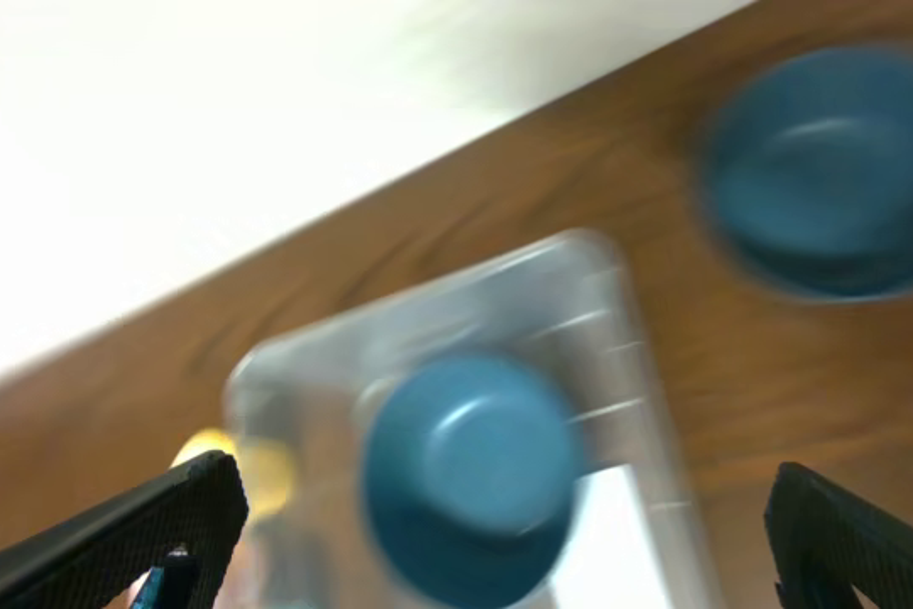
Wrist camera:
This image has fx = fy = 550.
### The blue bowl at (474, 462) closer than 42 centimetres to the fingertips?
yes

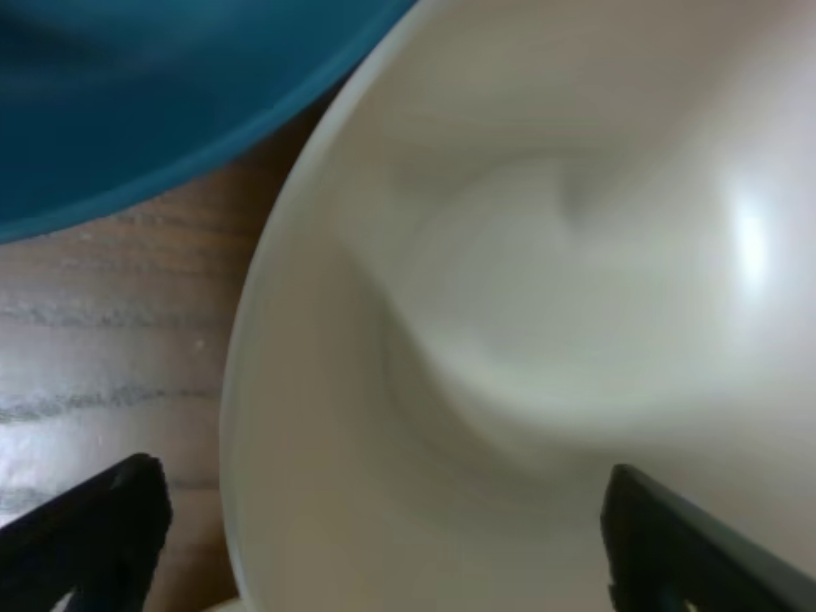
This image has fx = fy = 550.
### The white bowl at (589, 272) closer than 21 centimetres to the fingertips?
yes

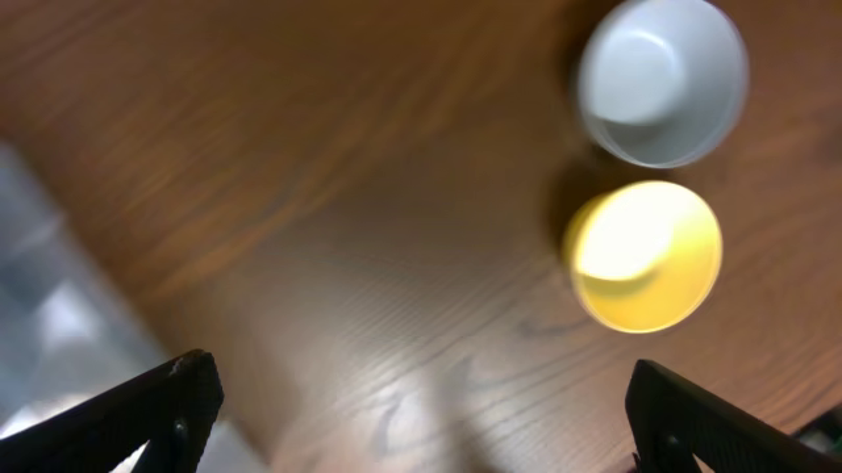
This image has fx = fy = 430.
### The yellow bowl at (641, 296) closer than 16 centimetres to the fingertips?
no

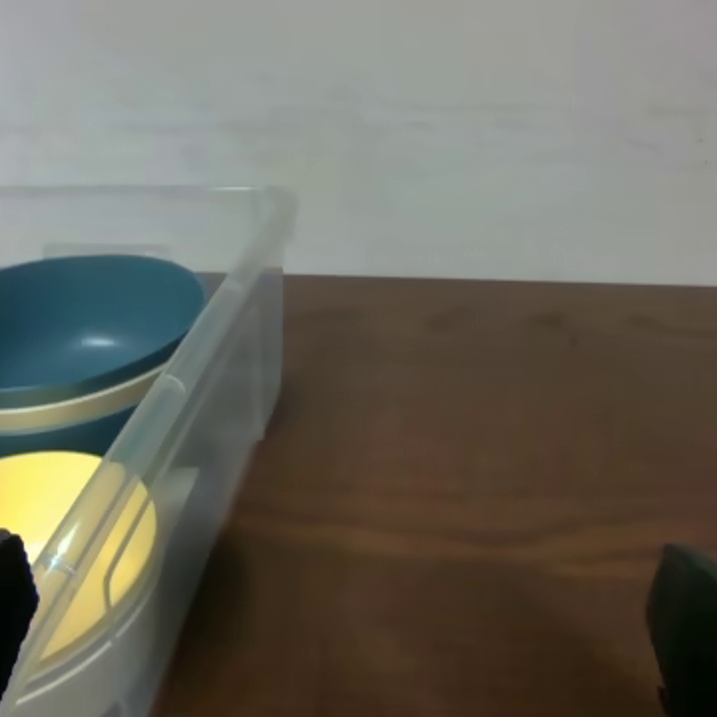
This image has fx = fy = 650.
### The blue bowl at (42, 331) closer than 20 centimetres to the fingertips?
no

